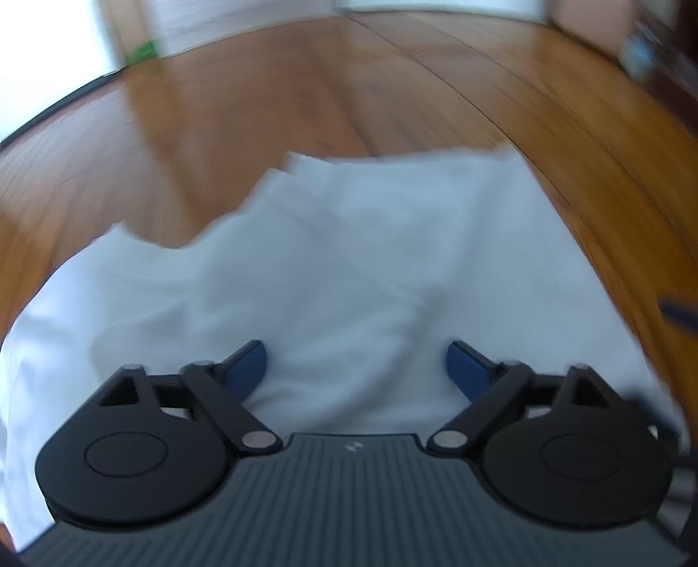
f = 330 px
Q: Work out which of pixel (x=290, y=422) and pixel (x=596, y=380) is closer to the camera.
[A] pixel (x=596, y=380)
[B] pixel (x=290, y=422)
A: [A]
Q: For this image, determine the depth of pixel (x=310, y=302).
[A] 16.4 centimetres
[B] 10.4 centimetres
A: [A]
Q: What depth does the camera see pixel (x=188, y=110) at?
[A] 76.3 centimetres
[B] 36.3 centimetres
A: [B]
